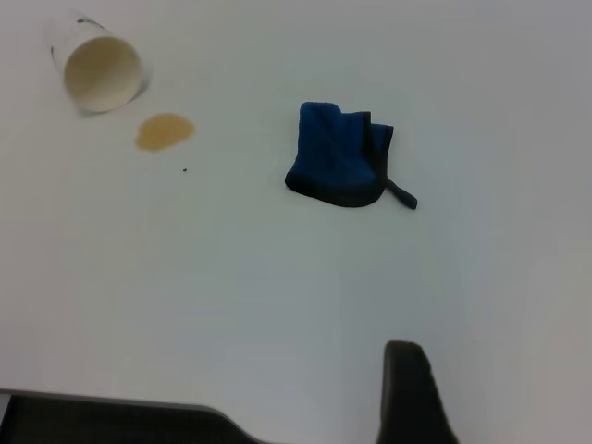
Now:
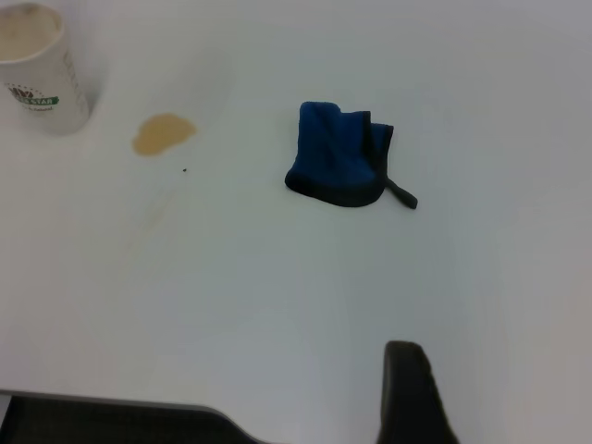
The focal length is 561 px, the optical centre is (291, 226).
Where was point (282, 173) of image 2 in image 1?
[282, 173]
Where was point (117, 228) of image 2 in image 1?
[116, 228]
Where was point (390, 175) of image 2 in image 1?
[390, 175]
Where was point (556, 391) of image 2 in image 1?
[555, 392]
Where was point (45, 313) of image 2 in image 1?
[45, 312]
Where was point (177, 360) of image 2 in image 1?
[176, 359]
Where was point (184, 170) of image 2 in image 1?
[184, 170]
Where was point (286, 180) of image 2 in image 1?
[286, 181]
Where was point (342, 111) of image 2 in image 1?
[342, 111]
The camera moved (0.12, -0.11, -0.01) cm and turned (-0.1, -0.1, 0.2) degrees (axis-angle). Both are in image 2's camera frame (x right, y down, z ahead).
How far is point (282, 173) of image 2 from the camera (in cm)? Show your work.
Match in image 1: (282, 173)
Lens distortion: small
Without the rotation = (282, 173) rotated by (0.1, 0.1, -0.2) degrees = (283, 172)
Disparity in x = 283 - 282 = 1 px, too small to triangulate
Estimated depth ~ 59.0 cm
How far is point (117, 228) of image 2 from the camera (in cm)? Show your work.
Match in image 1: (116, 228)
Lens distortion: small
Without the rotation = (116, 228) rotated by (0.1, 0.1, -0.2) degrees = (117, 228)
Disparity in x = 117 - 117 = 0 px, too small to triangulate
Estimated depth ~ 56.2 cm
